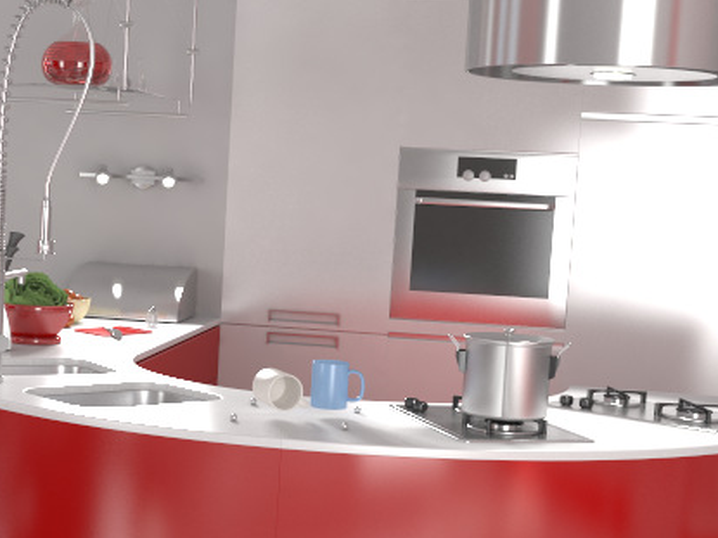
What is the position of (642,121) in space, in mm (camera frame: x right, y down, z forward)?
(938, -487, 5302)

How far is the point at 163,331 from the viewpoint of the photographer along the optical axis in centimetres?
492

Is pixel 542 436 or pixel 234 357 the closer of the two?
pixel 542 436

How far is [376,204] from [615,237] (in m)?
0.81

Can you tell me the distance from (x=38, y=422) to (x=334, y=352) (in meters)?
2.30

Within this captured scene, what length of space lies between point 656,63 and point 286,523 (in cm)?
118

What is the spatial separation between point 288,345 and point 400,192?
67 centimetres

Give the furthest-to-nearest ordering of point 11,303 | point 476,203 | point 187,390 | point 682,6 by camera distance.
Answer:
point 476,203, point 11,303, point 187,390, point 682,6

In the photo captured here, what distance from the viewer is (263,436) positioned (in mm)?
3048

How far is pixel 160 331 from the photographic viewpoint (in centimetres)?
492

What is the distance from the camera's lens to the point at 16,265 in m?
5.55

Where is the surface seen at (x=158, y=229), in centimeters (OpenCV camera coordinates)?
(-72, -14, 549)

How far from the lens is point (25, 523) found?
3.26 meters

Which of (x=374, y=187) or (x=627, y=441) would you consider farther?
(x=374, y=187)

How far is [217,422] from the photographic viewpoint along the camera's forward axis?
318 centimetres

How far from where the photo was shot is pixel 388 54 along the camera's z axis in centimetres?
537

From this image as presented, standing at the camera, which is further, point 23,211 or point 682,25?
point 23,211

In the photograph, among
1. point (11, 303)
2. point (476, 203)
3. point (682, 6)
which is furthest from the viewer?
point (476, 203)

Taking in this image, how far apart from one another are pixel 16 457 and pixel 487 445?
1.01 metres

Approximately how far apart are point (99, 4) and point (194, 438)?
2.78 metres

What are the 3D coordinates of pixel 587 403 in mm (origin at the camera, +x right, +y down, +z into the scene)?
(535, 321, 3700)

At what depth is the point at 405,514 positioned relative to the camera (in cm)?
305

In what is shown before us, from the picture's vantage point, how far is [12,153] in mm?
5530
